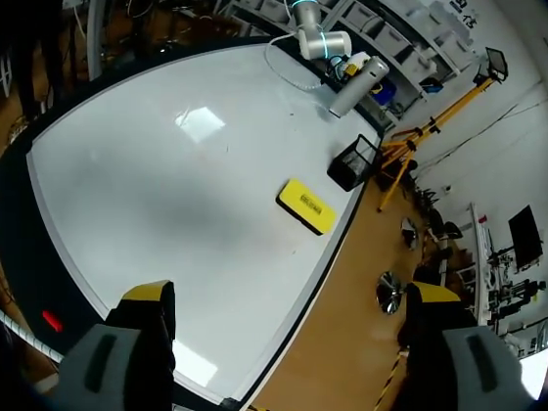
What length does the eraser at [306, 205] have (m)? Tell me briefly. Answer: around 0.116 meters
